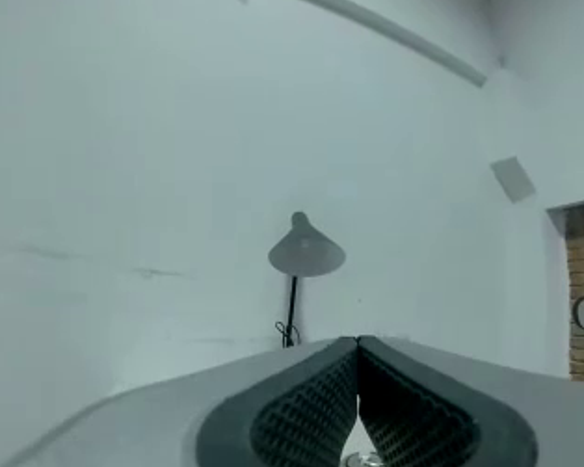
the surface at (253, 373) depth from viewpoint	8.3cm
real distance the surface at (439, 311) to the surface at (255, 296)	63.1cm
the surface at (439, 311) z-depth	88.8cm
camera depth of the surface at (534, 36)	94.1cm
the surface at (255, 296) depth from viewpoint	74.3cm
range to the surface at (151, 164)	72.0cm
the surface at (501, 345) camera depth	94.5cm
